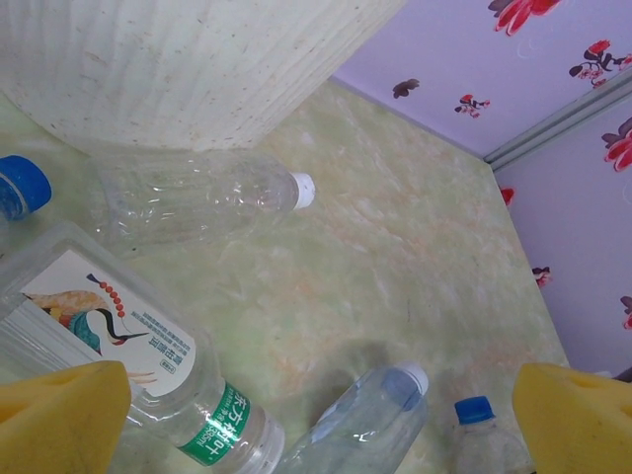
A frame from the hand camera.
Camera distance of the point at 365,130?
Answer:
19.7 inches
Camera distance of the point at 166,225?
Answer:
8.6 inches
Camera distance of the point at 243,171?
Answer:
10.3 inches
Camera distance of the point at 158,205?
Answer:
8.4 inches
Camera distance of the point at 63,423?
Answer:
2.8 inches
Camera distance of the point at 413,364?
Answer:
12.2 inches
